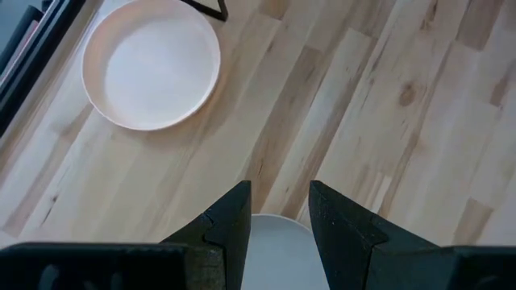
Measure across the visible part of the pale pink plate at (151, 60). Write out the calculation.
Physical size ≈ 18.4 cm
Edges: (83, 65), (219, 65)
Size in pixels = 219 - 83 = 136 px
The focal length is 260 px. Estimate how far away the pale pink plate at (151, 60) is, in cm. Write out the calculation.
Distance from the camera = focal length · physical size / size in pixels = 260 · 18.4 / 136 = 35.2 cm
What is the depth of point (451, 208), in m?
0.323
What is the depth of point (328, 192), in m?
0.093
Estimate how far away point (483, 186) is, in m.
0.325
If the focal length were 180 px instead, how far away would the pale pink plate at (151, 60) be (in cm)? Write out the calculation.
Distance from the camera = focal length · physical size / size in pixels = 180 · 18.4 / 136 = 24.4 cm
